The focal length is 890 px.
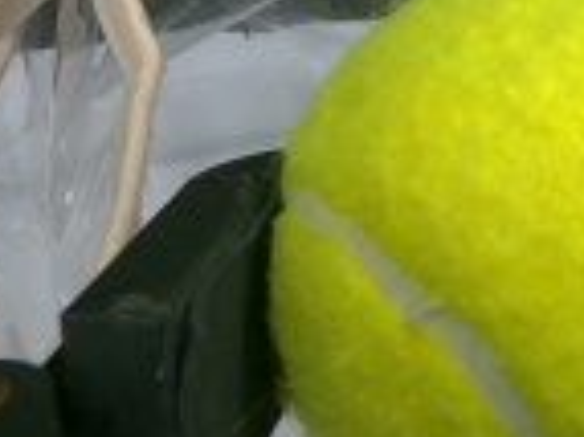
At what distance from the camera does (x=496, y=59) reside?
72 mm

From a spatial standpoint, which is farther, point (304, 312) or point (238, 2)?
point (238, 2)

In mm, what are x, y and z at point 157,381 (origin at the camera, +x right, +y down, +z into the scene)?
(-10, 12, 72)

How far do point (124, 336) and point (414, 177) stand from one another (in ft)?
0.082

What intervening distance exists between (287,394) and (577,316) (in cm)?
3.5

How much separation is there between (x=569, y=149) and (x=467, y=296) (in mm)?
14

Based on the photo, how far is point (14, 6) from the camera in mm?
226

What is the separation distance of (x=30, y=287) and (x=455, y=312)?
30.0 centimetres

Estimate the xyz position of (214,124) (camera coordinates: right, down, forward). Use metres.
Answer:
(-0.031, -0.040, 0.387)

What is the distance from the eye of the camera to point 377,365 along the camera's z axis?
7.6 centimetres

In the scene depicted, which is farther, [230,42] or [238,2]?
[230,42]

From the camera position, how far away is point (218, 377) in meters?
0.078

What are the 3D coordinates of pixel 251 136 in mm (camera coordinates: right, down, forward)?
(-16, -34, 386)

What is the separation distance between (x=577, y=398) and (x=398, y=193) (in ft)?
0.071

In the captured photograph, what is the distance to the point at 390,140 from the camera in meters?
0.075

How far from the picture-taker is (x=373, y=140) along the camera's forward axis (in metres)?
0.076

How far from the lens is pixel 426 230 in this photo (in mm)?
71

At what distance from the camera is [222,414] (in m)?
0.079

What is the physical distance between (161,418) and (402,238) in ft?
0.074

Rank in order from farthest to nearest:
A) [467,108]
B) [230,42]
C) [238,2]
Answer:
[230,42] > [238,2] > [467,108]

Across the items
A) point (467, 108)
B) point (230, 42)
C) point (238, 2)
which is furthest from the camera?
point (230, 42)

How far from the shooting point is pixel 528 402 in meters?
0.068

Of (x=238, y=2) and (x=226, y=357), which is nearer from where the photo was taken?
(x=226, y=357)
